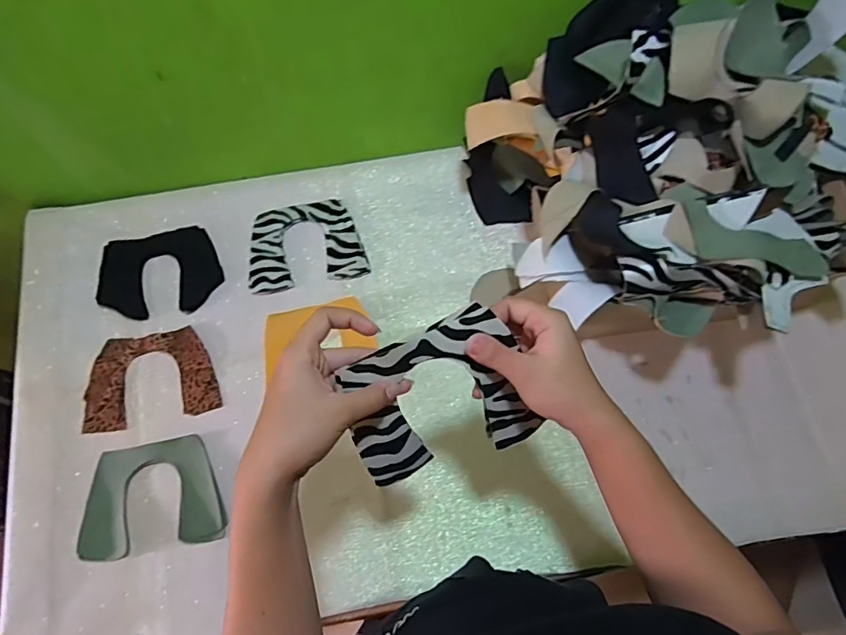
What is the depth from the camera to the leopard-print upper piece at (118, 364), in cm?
65.4
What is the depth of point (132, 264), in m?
0.694
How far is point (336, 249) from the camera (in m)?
0.700
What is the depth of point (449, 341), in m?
0.389
